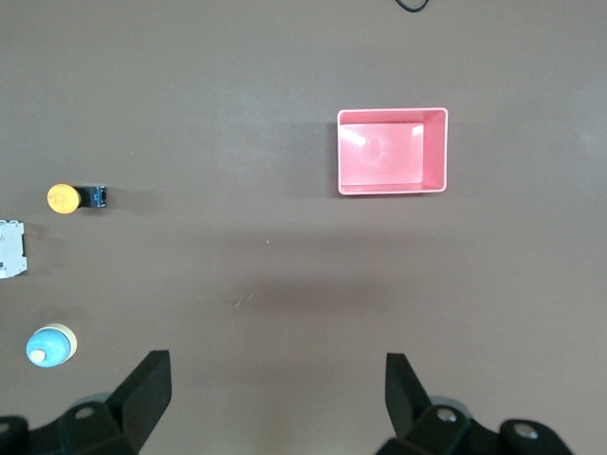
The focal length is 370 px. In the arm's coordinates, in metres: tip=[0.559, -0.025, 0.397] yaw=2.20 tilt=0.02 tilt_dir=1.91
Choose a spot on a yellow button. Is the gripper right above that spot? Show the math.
Yellow button: at (64, 197)
Where the gripper would land: (291, 236)
Error right in the picture ≈ -0.289 m
Error up in the picture ≈ 0.065 m
Picture right, in the arm's axes = (cos(yaw), sin(yaw)) = (cos(2.20), sin(2.20)) = (-0.589, 0.808)
Picture up, in the arm's axes = (-sin(yaw), cos(yaw)) = (-0.808, -0.589)
Move = error right × picture right + error up × picture up = -0.289 × (-0.589, 0.808) + 0.065 × (-0.808, -0.589) = (0.118, -0.272) m
New position = tip + move = (0.559, -0.025) + (0.118, -0.272) = (0.677, -0.297) m
Length of the move = √(0.118² + (-0.272)²) = 0.296 m
Lined up (within 0.02 m)? 0.296 ≥ 0.02, so no
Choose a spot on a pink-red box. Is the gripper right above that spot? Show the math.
Pink-red box: at (393, 152)
Where the gripper would land: (291, 236)
Error right in the picture ≈ 0.153 m
Error up in the picture ≈ 0.125 m
Picture right, in the arm's axes = (cos(yaw), sin(yaw)) = (cos(2.20), sin(2.20)) = (-0.589, 0.808)
Picture up, in the arm's axes = (-sin(yaw), cos(yaw)) = (-0.808, -0.589)
Move = error right × picture right + error up × picture up = 0.153 × (-0.589, 0.808) + 0.125 × (-0.808, -0.589) = (-0.191, 0.050) m
New position = tip + move = (0.559, -0.025) + (-0.191, 0.050) = (0.368, 0.025) m
Length of the move = √((-0.191)² + 0.050²) = 0.197 m
Lined up (within 0.02 m)? 0.197 ≥ 0.02, so no
